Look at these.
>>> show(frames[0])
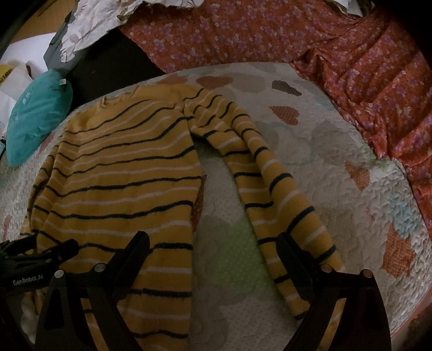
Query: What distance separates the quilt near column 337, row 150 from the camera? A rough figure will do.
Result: I'd say 22cm.
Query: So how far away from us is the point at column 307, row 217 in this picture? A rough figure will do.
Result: It's roughly 12cm from the lens.
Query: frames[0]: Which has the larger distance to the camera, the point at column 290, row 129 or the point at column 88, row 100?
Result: The point at column 88, row 100 is further away.
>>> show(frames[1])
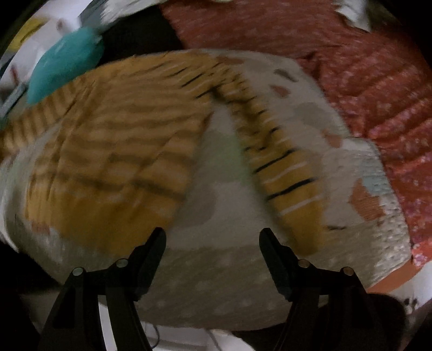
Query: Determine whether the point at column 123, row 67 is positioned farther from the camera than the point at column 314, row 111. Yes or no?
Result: yes
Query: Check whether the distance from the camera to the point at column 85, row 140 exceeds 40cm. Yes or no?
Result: no
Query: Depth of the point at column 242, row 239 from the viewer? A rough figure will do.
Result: Estimated at 17cm.
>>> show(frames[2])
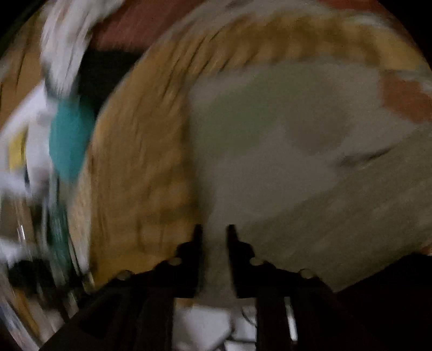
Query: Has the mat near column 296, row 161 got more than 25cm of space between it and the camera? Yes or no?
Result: no
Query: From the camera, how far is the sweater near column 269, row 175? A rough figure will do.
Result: The sweater near column 269, row 175 sits about 15cm away.
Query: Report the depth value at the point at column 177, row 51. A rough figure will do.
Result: 29cm.
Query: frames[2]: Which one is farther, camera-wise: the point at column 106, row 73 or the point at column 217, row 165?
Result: The point at column 106, row 73 lies farther out.
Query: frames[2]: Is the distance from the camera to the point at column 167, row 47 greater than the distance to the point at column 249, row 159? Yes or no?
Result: yes
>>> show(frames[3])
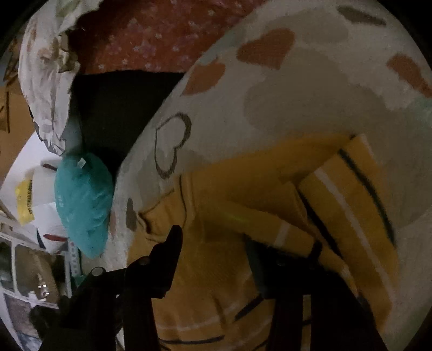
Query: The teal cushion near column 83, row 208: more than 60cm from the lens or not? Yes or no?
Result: no
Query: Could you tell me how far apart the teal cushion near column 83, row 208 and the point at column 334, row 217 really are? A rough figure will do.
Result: Straight line: 56cm.
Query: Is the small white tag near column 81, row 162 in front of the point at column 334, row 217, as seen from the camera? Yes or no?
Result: no
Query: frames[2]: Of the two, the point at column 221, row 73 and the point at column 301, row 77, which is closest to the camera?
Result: The point at column 301, row 77 sits closer.
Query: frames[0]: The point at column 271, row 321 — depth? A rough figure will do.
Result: Depth: 11cm.
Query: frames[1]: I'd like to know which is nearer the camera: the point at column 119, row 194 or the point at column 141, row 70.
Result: The point at column 119, row 194 is in front.
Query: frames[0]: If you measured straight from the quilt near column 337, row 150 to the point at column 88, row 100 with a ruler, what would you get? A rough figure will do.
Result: 76cm
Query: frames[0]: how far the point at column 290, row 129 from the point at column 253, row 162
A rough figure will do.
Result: Around 11cm, point to point.
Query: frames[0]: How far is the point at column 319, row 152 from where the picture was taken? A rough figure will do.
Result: Roughly 22cm from the viewpoint.
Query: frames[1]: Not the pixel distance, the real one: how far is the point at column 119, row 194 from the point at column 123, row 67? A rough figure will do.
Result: Approximately 46cm.
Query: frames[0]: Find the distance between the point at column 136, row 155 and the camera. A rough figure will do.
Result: It's roughly 22cm from the lens.
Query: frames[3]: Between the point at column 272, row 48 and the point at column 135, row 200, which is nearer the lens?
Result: The point at column 272, row 48, I think.
